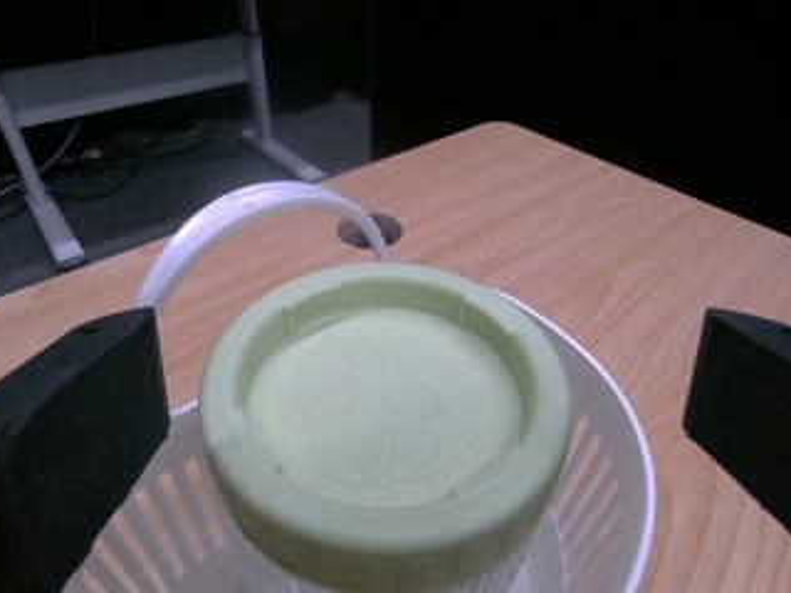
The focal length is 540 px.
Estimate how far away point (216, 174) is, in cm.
186.7
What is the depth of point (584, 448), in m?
0.177
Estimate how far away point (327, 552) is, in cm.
8.9
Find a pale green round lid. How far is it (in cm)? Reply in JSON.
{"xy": [386, 399], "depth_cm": 12.0}
